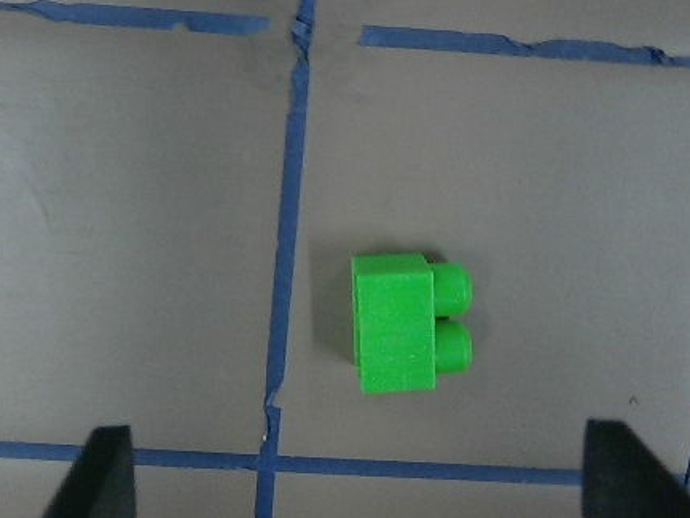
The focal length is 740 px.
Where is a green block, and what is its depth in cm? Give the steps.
Location: (403, 294)
Edge pixels: (410, 253), (415, 389)
Size in the image = √((415 − 410)² + (389 − 253)²) = 136 px
Actual size ≈ 6.8 cm
Distance from the camera = focal length × actual size / size in the image = 740 × 6.8 / 136 = 37.0 cm
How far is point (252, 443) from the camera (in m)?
0.41
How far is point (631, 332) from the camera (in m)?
0.40
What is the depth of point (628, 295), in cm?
39.7
